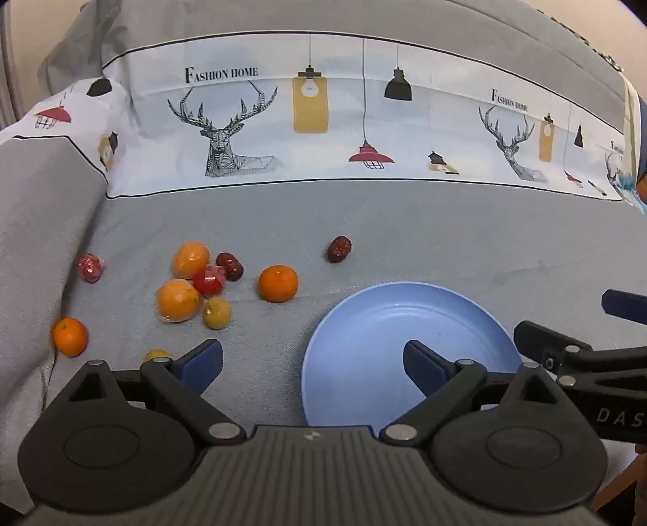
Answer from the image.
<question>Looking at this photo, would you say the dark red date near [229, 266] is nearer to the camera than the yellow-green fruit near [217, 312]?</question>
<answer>no</answer>
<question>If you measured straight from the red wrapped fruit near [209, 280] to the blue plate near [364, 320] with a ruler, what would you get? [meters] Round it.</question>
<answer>0.15 meters</answer>
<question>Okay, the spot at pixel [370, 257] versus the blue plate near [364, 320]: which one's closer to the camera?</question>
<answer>the blue plate near [364, 320]</answer>
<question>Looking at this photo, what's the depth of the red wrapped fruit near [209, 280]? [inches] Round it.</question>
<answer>11 inches</answer>
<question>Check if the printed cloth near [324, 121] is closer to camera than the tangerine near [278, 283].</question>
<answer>no</answer>
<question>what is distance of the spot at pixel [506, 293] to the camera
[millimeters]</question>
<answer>308 millimeters</answer>
